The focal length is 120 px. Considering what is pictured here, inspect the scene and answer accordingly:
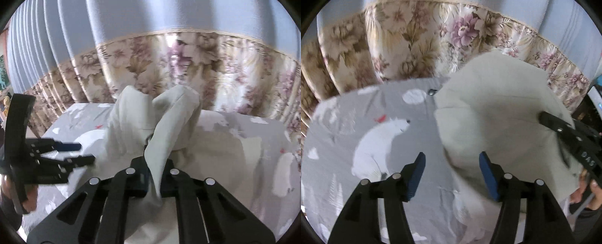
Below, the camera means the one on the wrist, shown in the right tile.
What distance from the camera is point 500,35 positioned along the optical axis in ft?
1.08

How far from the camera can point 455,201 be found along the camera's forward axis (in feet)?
0.51

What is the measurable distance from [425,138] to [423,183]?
8.5 centimetres

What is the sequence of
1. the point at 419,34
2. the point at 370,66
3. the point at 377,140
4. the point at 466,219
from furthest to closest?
the point at 370,66
the point at 419,34
the point at 377,140
the point at 466,219

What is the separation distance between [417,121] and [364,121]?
134 millimetres

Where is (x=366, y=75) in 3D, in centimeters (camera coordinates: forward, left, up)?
(34.0, 33.7, 19.2)

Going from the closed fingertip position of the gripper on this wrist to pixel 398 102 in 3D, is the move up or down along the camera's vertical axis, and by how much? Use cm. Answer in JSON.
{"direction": "up", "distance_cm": 8.4}

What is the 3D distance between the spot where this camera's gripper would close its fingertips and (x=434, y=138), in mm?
98

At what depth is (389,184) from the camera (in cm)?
6.1

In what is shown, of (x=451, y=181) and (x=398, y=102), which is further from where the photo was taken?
(x=398, y=102)

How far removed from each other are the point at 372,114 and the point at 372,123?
28 millimetres

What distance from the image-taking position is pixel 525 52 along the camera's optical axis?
32.8 centimetres

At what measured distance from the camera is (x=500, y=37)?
33.4 cm

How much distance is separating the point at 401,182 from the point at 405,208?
0.13 metres

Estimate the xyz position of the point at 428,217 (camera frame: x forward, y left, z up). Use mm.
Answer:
(136, 37, -150)

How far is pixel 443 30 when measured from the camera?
0.950 ft

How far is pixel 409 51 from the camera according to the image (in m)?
0.29

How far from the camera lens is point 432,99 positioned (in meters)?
0.28

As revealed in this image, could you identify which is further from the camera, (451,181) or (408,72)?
(408,72)

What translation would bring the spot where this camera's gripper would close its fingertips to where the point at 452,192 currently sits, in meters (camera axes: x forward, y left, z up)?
(0.035, -0.003, -0.080)

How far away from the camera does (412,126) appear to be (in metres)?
0.23

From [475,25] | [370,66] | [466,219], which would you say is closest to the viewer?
[466,219]

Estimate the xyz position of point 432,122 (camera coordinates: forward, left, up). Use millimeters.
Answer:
(242, 39, 2)

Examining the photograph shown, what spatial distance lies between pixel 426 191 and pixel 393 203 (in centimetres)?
13.7

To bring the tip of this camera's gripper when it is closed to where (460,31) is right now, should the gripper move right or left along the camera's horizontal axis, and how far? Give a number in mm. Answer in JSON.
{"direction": "right", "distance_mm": 28}

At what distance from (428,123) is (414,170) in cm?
16.3

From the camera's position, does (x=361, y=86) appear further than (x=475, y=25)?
Yes
